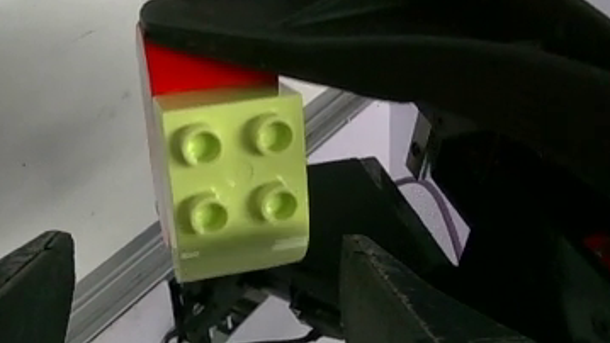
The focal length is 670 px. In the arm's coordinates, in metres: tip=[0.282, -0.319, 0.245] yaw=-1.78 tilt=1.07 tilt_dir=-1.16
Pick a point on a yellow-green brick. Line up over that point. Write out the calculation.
Yellow-green brick: pixel (231, 153)
Going straight down, the gripper lands at: (183, 241)
Gap right in the image ≈ 0.009 m
Gap up in the image ≈ 0.019 m
Image right, in the arm's axes = (cos(yaw), sin(yaw)) = (cos(-1.78), sin(-1.78)) = (-0.208, -0.978)
Image up, in the arm's axes = (-sin(yaw), cos(yaw)) = (0.978, -0.208)
Move = gap right × image right + gap up × image up = 0.009 × (-0.208, -0.978) + 0.019 × (0.978, -0.208) = (0.017, -0.013) m
New position = tip + move = (0.282, -0.319) + (0.017, -0.013) = (0.299, -0.332) m
Length of the move = √(0.017² + (-0.013)²) = 0.021 m
Lined up already (within 0.02 m)? 0.021 ≥ 0.02, so no
